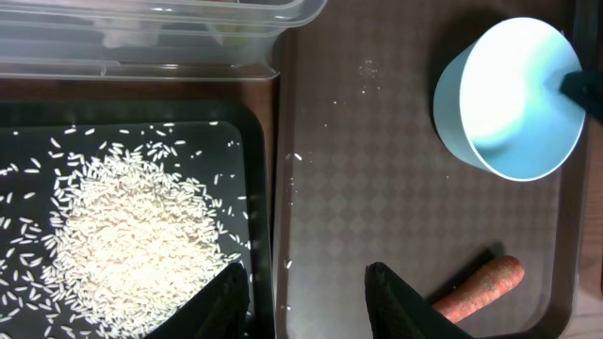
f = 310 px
Which direction, right or left, takes the gripper farther from the black tray @ (x=40, y=119)?
A. left
B. right
Answer:
B.
To place the black tray @ (x=40, y=119) at the carrot, which direction across the image would it travel, left or right?
A. right
B. left
Answer:
A.
Considering only the image's vertical axis, to reach the black tray @ (x=40, y=119), which way does the carrot need to move?
A. down
B. up
Answer:
B.
